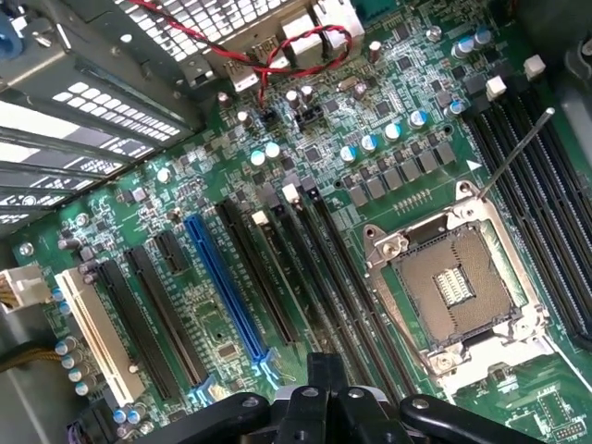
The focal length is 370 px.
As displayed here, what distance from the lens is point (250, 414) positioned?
0.087 metres

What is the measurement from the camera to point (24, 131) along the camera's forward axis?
5.22 inches

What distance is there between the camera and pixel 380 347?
20.9 centimetres

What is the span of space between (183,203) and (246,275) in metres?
0.056

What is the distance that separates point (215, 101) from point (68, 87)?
0.330ft

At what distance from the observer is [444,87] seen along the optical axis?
0.198m

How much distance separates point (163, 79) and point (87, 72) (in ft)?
0.212

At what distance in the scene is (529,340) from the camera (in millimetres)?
200

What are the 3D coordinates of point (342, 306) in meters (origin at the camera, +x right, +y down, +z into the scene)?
(0.027, 0.046, 0.207)

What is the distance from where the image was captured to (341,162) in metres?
0.206

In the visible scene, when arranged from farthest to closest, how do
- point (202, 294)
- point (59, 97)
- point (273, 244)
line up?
point (202, 294) → point (273, 244) → point (59, 97)

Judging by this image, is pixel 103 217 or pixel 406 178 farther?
pixel 103 217

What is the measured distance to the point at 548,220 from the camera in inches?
7.62

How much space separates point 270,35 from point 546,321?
0.211m

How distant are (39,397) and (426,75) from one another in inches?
11.24

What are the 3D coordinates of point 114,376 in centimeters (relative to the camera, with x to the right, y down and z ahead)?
(-10.5, 8.7, 21.0)

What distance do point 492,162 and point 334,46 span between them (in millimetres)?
103

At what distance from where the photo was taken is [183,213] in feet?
0.710

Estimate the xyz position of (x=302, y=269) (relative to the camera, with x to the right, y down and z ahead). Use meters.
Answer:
(0.004, 0.025, 0.207)

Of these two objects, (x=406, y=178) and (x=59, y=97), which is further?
(x=406, y=178)

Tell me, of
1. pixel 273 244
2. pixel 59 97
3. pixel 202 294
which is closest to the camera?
pixel 59 97

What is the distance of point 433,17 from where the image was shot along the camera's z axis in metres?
0.197
